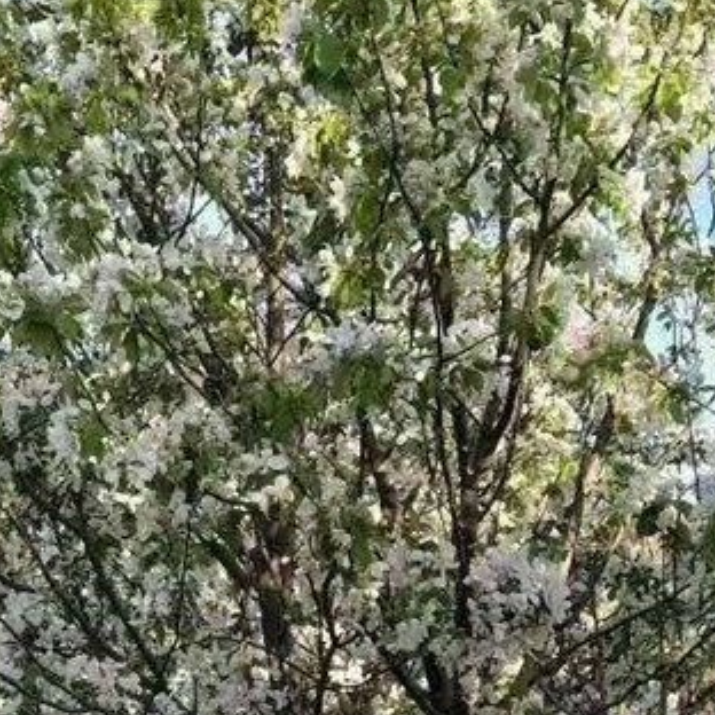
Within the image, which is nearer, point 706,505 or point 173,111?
point 706,505

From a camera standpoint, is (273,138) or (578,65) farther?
(273,138)

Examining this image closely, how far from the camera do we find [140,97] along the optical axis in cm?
704

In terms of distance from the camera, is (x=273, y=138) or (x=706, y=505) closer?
(x=706, y=505)

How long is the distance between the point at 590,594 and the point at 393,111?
230cm

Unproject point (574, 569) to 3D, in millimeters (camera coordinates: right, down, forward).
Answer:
(979, 958, 7837)

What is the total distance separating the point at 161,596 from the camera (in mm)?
7559

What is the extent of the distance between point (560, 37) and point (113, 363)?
2.04m

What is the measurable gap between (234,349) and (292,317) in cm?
122

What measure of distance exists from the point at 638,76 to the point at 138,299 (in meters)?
2.05

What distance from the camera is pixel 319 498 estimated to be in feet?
21.1

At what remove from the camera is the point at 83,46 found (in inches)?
277

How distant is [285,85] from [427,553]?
6.62 ft

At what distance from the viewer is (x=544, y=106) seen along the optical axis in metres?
5.83

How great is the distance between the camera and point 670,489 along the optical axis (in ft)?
23.7

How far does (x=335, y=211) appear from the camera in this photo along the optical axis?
682 centimetres

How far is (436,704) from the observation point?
23.4ft

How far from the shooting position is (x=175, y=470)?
20.0 ft

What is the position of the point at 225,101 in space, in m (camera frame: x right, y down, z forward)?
(-0.56, -1.08, 7.50)

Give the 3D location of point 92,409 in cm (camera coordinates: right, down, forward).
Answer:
(-93, 18, 614)

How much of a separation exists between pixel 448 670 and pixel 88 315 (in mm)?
2140
